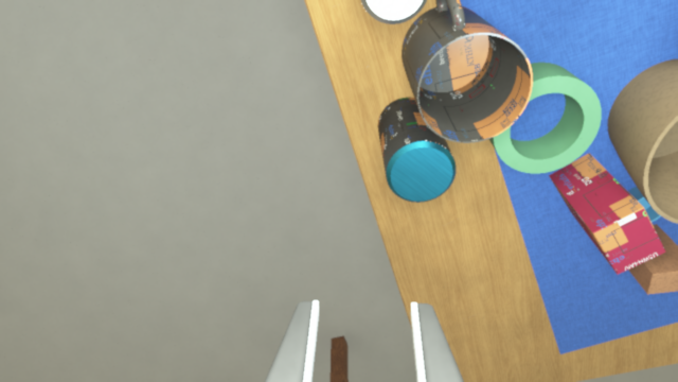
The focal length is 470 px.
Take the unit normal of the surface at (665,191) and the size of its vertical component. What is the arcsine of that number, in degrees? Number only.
10
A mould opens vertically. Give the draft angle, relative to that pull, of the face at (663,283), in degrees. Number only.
90
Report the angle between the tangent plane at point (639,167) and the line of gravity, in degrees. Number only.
5
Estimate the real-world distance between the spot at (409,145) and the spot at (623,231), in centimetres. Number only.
24.3
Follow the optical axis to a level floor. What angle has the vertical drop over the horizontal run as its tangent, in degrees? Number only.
59
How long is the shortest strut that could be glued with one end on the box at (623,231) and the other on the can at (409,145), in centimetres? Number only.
16.0
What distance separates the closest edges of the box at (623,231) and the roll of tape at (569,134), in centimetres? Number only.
3.6
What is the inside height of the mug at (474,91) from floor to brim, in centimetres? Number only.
12.5
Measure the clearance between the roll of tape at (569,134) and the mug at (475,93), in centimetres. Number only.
2.3
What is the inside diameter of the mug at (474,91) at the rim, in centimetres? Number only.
9.2
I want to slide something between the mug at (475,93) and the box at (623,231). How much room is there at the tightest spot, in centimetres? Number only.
16.2
